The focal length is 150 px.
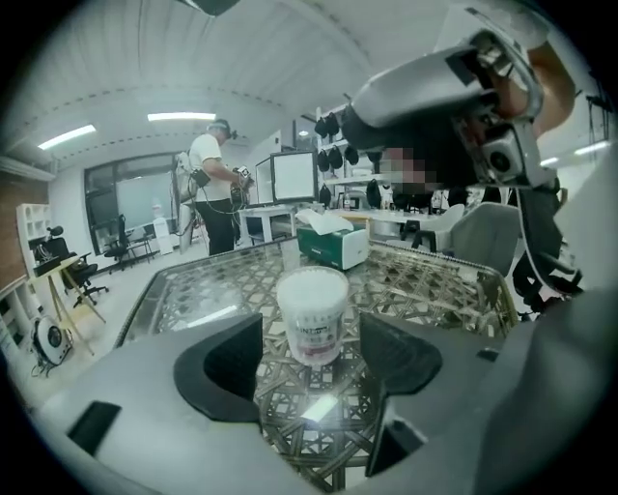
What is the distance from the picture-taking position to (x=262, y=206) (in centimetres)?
158.3

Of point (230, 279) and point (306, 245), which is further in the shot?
point (306, 245)

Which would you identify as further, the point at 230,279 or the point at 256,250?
the point at 256,250

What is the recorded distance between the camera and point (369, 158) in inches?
48.90

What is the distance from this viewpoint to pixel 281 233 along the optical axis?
75.84 inches

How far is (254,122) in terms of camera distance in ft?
9.104

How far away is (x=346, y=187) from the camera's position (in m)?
1.750

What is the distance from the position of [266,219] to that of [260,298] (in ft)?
3.574

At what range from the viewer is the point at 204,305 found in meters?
0.204

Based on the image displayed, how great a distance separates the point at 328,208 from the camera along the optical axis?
1.881 meters

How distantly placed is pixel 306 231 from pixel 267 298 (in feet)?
0.641

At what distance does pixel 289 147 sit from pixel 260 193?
15.511 ft

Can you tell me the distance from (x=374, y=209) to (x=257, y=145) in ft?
14.556

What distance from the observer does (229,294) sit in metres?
0.239

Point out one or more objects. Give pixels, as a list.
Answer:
- cotton swab container (312, 314)
- glass table (192, 289)

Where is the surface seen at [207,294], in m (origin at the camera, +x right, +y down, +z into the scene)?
(-0.199, 0.093, 0.233)

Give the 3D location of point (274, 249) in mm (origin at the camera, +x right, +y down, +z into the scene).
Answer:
(-120, 15, 454)

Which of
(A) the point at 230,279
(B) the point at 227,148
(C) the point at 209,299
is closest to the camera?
(C) the point at 209,299
